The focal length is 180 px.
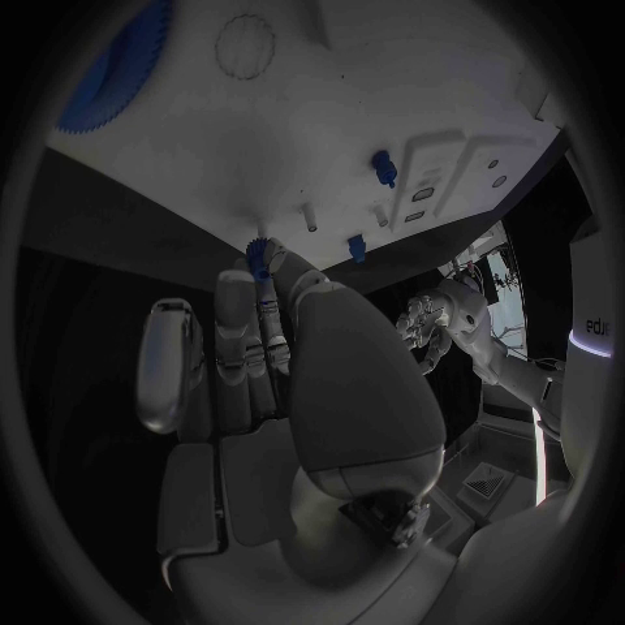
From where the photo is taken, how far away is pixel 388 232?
0.707 feet

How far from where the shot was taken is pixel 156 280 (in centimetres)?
15.1

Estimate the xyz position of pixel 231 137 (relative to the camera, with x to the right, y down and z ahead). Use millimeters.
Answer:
(-38, -71, 67)

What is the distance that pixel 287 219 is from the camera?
0.475 feet

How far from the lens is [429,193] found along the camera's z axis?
13.3cm

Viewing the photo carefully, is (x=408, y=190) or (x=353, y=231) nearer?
(x=408, y=190)

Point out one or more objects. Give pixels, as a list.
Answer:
- toothed blue gear (119, 67)

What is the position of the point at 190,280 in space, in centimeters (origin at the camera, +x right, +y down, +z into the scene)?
(-14.0, -3.0, 18.3)

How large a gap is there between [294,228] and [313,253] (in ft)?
0.203

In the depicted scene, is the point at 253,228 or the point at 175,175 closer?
the point at 175,175

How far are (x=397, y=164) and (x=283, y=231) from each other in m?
0.111

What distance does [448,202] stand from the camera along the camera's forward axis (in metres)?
0.149

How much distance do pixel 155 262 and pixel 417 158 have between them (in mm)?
232

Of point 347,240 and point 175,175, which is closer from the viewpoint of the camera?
point 175,175

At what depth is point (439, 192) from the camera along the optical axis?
13.6cm

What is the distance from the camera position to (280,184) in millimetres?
107

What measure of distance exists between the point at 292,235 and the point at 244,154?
0.094 meters

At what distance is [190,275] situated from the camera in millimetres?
174
